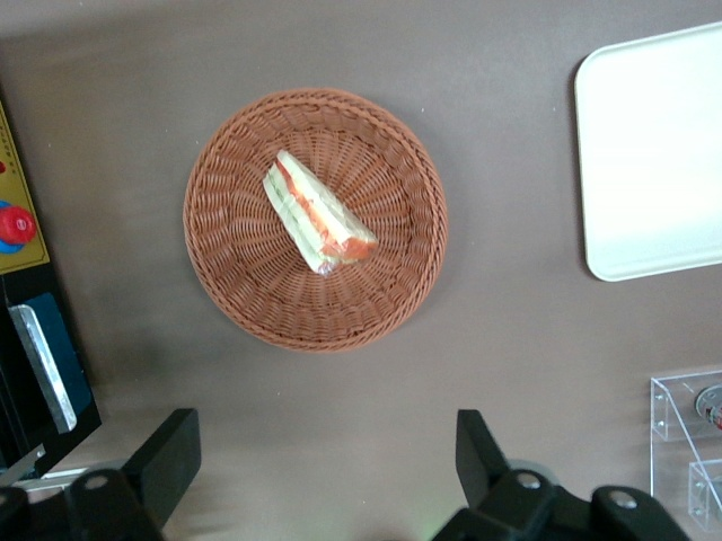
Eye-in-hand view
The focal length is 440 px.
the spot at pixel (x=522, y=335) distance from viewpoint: 0.567 m
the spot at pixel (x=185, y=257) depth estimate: 0.555 m
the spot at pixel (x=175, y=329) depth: 0.582 m
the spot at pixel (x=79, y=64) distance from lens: 0.499 m
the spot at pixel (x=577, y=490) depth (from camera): 0.628 m
